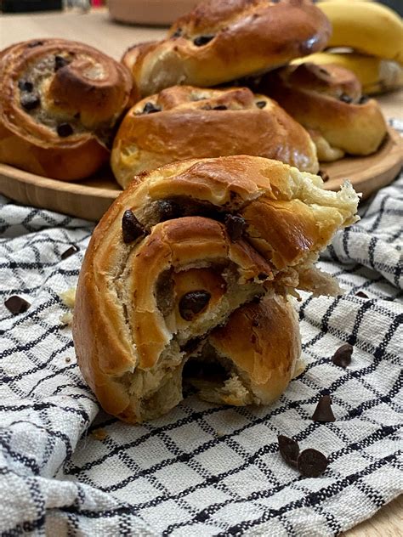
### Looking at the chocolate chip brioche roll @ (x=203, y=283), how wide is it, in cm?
9.6 centimeters or so.

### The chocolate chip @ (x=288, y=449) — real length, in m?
It's 0.011 meters long.

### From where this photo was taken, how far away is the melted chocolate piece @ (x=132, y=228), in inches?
The depth is 14.2 inches.

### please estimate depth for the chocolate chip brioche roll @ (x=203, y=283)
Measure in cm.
The chocolate chip brioche roll @ (x=203, y=283) sits about 35.7 centimeters away.

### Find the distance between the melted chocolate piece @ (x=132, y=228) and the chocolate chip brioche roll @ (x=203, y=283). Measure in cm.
My estimate is 2.8 centimeters.

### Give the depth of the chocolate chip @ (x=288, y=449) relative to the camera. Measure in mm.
358 millimeters from the camera.

